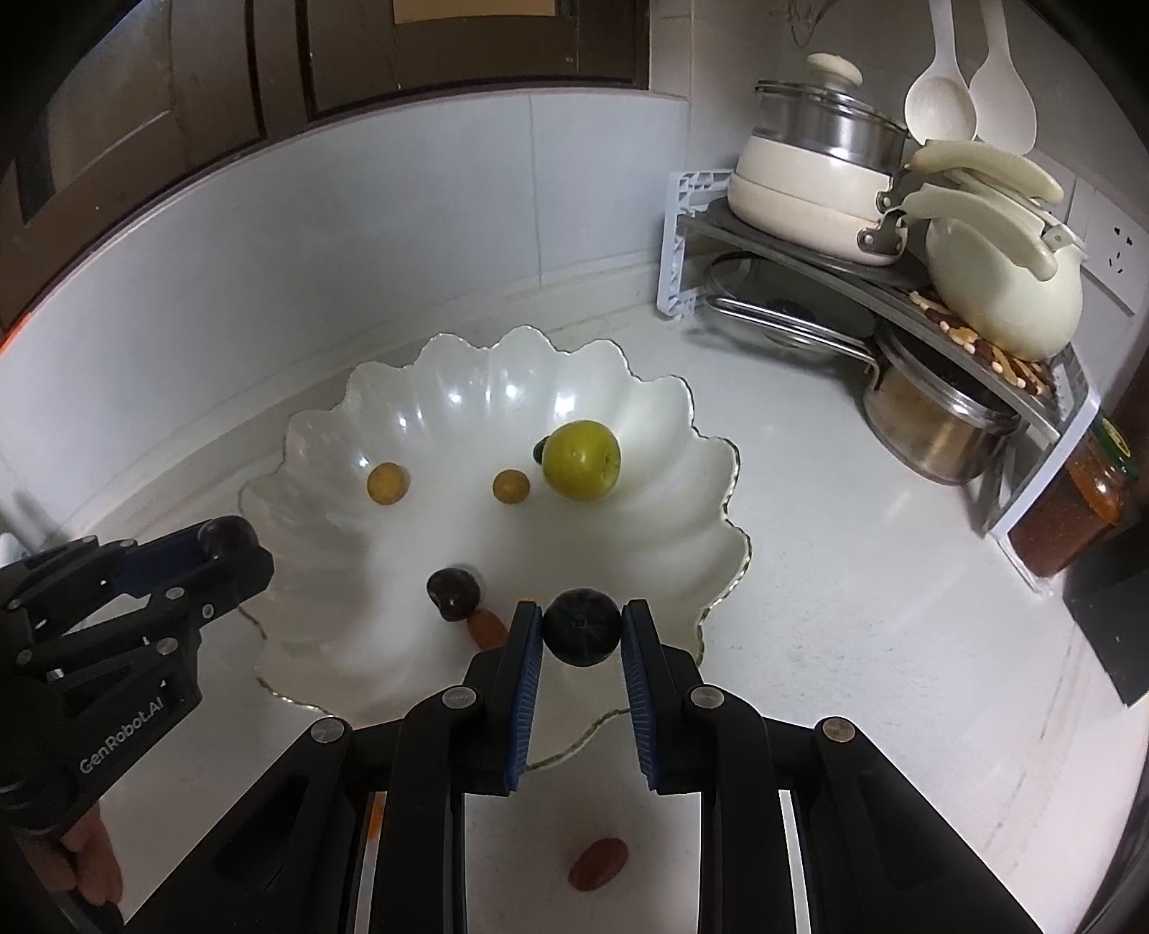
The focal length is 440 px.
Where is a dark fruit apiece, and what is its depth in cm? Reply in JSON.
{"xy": [221, 537], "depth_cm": 12.4}
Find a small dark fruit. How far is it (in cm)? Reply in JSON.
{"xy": [584, 621], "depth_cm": 11.3}
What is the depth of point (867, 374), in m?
0.341
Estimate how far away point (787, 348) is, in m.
0.424
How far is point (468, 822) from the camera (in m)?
0.166
